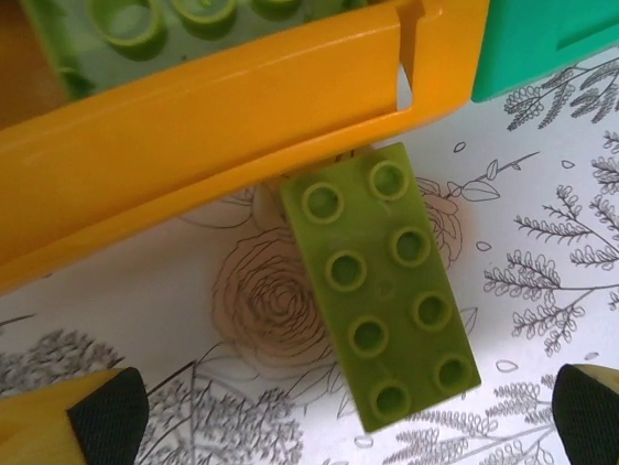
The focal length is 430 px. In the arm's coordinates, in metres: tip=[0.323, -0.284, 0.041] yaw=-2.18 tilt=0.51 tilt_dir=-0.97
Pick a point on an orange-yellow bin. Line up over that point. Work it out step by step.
Orange-yellow bin: pixel (205, 152)
Going straight down, the gripper lands at: (344, 379)
Error right in the image ≈ -0.029 m
Error up in the image ≈ 0.048 m
Image right, in the arm's axes = (cos(yaw), sin(yaw)) = (cos(-2.18), sin(-2.18)) = (-0.572, -0.820)
Image up, in the arm's axes = (-sin(yaw), cos(yaw)) = (0.820, -0.572)
Move = error right × image right + error up × image up = -0.029 × (-0.572, -0.820) + 0.048 × (0.820, -0.572) = (0.056, -0.004) m
New position = tip + move = (0.323, -0.284) + (0.056, -0.004) = (0.379, -0.288) m
Distance to move = √(0.056² + (-0.004)²) = 0.056 m
Lined up to begin with (within 0.02 m)? 0.056 ≥ 0.02, so no
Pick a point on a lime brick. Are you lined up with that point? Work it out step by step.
Lime brick: pixel (381, 284)
Going straight down, the gripper lands at: (344, 379)
Error right in the image ≈ 0.009 m
Error up in the image ≈ 0.022 m
Image right, in the arm's axes = (cos(yaw), sin(yaw)) = (cos(-2.18), sin(-2.18)) = (-0.572, -0.820)
Image up, in the arm's axes = (-sin(yaw), cos(yaw)) = (0.820, -0.572)
Move = error right × image right + error up × image up = 0.009 × (-0.572, -0.820) + 0.022 × (0.820, -0.572) = (0.013, -0.020) m
New position = tip + move = (0.323, -0.284) + (0.013, -0.020) = (0.336, -0.304) m
Distance to move = √(0.013² + (-0.020)²) = 0.024 m
Lined up (within 0.02 m)? 0.024 ≥ 0.02, so no
